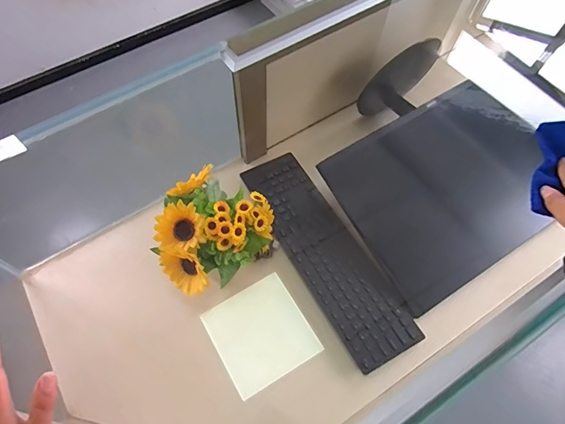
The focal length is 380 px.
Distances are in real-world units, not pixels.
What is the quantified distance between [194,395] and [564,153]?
2.270 feet

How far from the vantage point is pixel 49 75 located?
6.106 ft

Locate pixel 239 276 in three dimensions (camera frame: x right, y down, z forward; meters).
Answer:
(-0.085, 0.125, 0.738)

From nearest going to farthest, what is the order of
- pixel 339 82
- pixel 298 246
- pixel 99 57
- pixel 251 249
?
pixel 251 249, pixel 298 246, pixel 339 82, pixel 99 57

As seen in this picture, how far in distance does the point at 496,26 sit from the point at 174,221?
2602 mm

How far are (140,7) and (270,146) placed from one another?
1569 millimetres

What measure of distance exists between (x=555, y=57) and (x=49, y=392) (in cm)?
286.9

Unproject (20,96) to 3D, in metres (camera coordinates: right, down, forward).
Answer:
(-1.325, -0.583, 1.843)

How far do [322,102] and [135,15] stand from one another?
1.579 meters

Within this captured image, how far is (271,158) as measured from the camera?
0.851 meters

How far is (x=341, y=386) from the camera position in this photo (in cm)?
64.6

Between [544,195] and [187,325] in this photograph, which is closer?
[544,195]

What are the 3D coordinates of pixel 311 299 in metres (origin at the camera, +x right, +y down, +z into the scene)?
(0.051, 0.156, 0.693)

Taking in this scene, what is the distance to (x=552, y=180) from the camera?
1.538 ft

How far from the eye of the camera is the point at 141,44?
6.651 ft

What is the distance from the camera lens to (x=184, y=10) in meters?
2.037

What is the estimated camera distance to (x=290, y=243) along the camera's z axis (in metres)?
0.722

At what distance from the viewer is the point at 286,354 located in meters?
0.698

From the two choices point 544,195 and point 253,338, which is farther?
point 253,338

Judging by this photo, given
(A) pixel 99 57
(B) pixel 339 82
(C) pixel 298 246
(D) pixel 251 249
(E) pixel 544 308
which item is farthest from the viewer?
(A) pixel 99 57

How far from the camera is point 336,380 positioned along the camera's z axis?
65.2 centimetres

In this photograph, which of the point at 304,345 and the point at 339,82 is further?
the point at 339,82

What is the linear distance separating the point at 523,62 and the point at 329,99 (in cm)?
205.0
